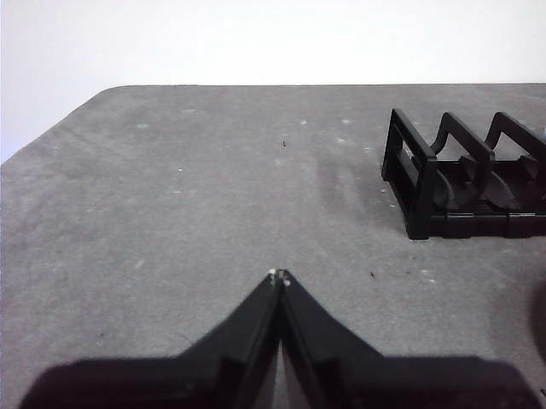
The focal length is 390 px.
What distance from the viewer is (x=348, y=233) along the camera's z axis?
34.6 centimetres

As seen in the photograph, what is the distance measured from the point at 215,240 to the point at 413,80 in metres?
0.570

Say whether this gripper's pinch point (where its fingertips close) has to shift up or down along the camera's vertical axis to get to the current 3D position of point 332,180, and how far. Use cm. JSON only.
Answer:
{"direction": "up", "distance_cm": 5.4}

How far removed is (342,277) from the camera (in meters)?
0.298

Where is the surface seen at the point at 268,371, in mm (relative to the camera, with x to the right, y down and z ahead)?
(-3, 44, 102)

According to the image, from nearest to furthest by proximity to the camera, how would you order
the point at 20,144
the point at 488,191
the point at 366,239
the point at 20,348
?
the point at 20,348, the point at 366,239, the point at 488,191, the point at 20,144

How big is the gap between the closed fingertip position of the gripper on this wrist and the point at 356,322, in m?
0.150

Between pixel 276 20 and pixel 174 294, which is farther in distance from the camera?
pixel 276 20

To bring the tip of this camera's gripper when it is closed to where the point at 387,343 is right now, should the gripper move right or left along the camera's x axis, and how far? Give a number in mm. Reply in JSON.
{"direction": "right", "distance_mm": 69}

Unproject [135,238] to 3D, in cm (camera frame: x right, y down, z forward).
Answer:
(-12.7, 2.9, 34.1)

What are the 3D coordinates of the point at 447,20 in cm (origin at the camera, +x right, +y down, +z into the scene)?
(29.2, -32.1, 67.7)

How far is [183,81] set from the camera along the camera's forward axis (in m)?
0.741

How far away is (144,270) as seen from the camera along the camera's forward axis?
307 millimetres

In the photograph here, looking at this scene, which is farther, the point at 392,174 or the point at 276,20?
the point at 276,20

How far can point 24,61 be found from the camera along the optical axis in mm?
711

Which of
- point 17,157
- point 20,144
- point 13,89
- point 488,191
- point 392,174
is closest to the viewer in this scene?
point 488,191

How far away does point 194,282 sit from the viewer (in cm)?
29.5

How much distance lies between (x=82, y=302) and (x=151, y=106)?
1.440ft

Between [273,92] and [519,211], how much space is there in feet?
1.557

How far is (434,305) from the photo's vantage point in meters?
0.276

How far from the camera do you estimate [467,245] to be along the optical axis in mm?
332

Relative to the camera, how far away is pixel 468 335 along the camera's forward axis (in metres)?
0.254

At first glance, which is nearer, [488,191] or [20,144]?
[488,191]

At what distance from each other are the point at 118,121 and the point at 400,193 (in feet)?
1.413

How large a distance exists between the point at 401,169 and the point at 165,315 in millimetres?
254

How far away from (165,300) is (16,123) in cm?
68.7

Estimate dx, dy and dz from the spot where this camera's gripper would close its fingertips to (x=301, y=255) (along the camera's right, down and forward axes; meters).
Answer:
(0.018, 0.015, 0.188)
